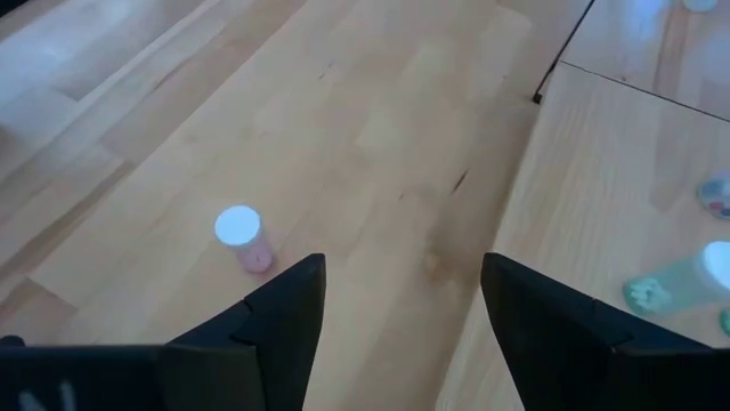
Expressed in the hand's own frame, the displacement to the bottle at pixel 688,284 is 15.5 centimetres right, 4.6 centimetres down and 6.8 centimetres forward.
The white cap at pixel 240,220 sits 14.4 centimetres from the gripper's fingertips.
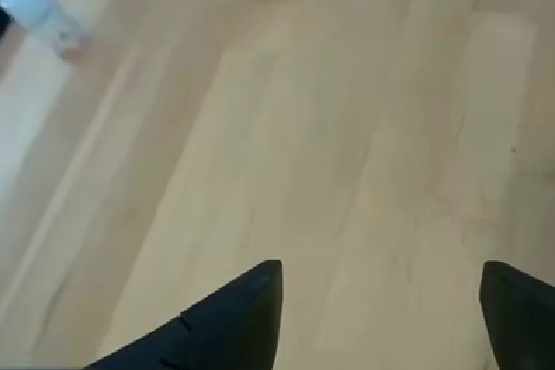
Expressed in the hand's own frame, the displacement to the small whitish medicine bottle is 25.9 centimetres left, 8.8 centimetres up and 29.5 centimetres forward.
